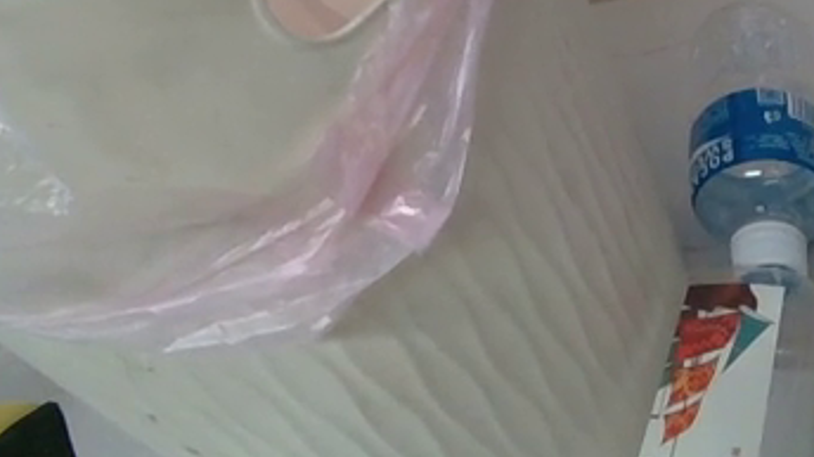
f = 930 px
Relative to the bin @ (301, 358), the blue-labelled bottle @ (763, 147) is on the right in the image.
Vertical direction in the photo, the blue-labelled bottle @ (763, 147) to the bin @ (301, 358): down.
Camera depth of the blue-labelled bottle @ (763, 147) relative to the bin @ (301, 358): farther.
